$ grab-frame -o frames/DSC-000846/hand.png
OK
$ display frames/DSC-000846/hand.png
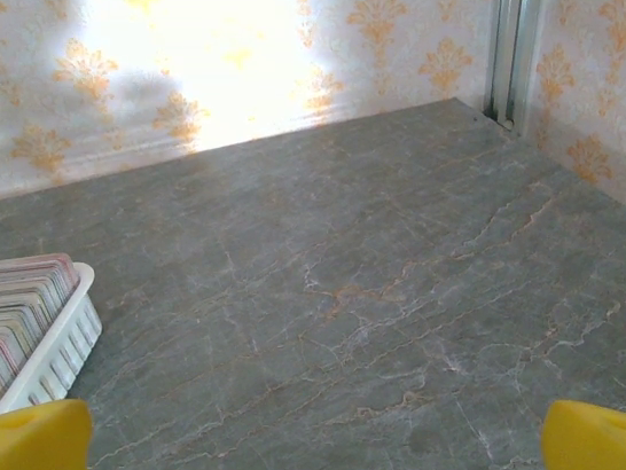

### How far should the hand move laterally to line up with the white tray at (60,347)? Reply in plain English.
From here, 12.9 centimetres left.

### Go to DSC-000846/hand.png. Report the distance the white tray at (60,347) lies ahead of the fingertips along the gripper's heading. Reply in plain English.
Estimated 11.1 centimetres.

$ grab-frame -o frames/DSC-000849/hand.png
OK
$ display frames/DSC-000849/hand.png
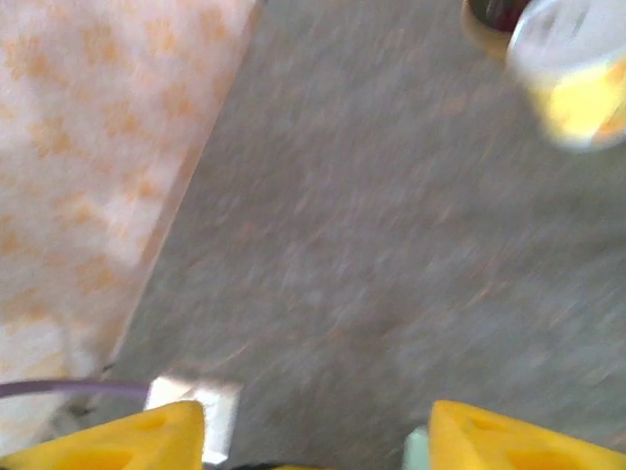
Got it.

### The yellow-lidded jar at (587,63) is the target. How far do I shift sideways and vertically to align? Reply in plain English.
14.1 centimetres right and 6.1 centimetres up should do it.

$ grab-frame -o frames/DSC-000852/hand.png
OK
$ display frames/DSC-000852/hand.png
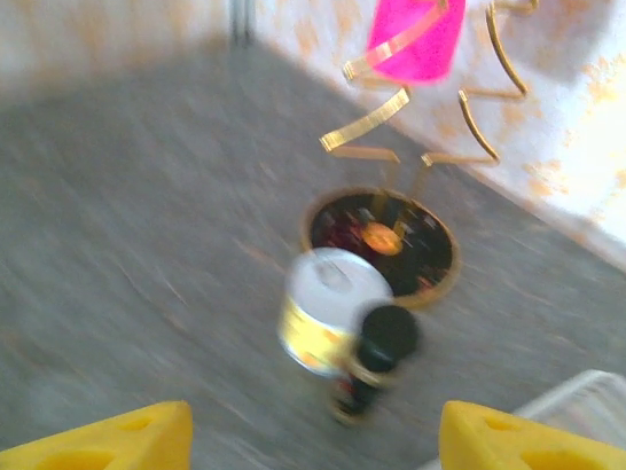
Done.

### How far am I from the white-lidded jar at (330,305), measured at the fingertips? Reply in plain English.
The fingertips are 23.3 centimetres from the white-lidded jar at (330,305).

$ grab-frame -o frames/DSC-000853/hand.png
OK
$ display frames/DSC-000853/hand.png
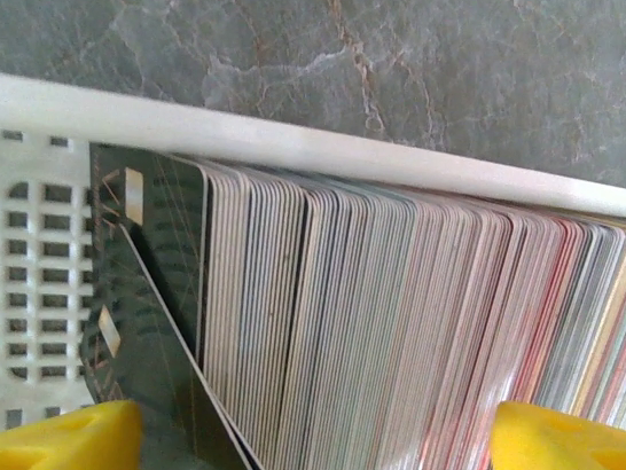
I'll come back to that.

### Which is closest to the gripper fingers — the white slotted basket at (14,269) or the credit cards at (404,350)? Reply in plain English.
the credit cards

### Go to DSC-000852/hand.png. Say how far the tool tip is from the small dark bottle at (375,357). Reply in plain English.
The small dark bottle at (375,357) is 17.4 centimetres away.

